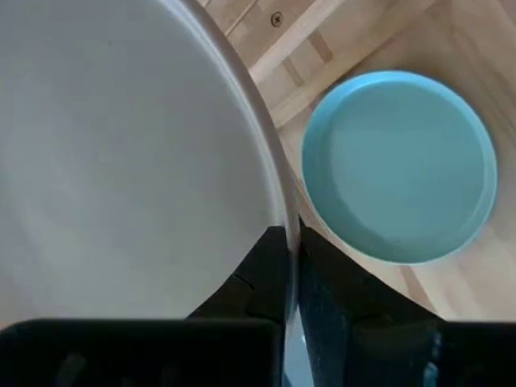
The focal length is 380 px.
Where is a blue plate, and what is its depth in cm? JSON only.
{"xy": [400, 163], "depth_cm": 36.7}
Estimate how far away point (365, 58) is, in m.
0.36
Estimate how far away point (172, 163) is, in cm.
12.6
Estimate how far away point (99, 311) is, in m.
0.16
